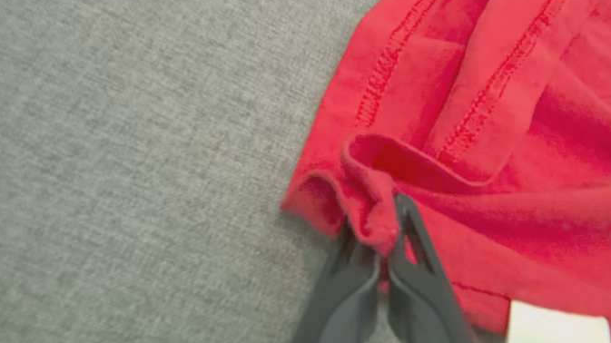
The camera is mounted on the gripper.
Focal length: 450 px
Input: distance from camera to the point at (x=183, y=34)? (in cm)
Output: about 12.9 cm
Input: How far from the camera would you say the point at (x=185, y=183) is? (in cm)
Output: about 10.9 cm
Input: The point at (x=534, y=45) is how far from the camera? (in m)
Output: about 0.139 m
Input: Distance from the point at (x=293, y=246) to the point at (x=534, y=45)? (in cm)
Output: about 10.4 cm
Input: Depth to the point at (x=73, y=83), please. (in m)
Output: about 0.114 m
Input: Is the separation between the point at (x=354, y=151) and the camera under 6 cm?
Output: no
